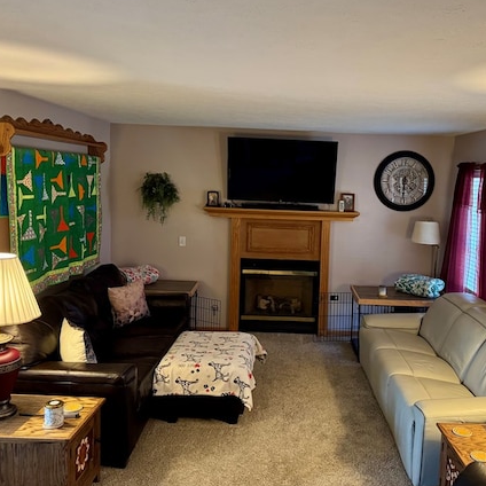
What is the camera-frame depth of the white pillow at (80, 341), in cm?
324.4
